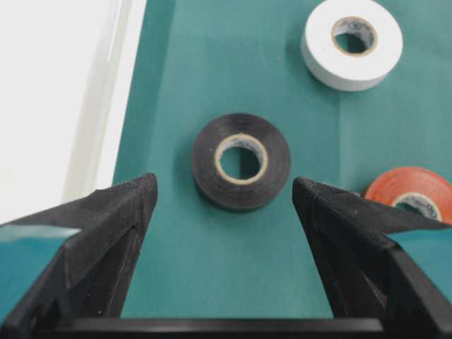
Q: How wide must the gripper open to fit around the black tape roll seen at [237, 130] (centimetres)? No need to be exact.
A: 7 cm
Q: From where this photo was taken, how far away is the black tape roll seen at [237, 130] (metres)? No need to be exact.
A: 0.32 m
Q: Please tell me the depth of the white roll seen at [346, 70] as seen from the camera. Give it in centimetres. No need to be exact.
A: 34 cm
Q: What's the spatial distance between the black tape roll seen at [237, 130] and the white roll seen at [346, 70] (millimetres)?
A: 97 mm
